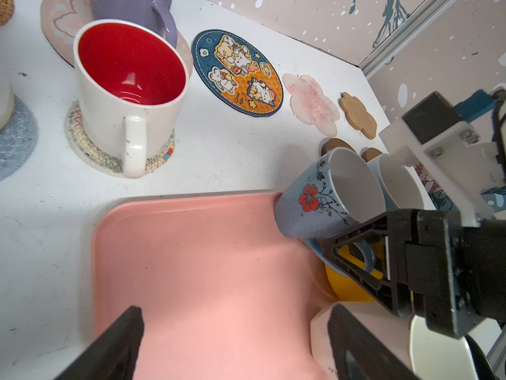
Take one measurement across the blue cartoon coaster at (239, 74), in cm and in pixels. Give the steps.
Physical size ≈ 17.8 cm
Opposite edges: (198, 34), (276, 111)
Size in the image = √((276 - 198)² + (111 - 34)²) = 110 px
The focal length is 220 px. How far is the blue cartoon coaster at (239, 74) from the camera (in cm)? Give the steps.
Depth = focal length · physical size / size in the image = 220 · 17.8 / 110 = 35.6 cm
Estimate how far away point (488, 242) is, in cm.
12.9
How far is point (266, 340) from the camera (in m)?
0.221
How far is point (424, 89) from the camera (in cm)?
61.6
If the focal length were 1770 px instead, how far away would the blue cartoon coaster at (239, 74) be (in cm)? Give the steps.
Depth = focal length · physical size / size in the image = 1770 · 17.8 / 110 = 286.4 cm
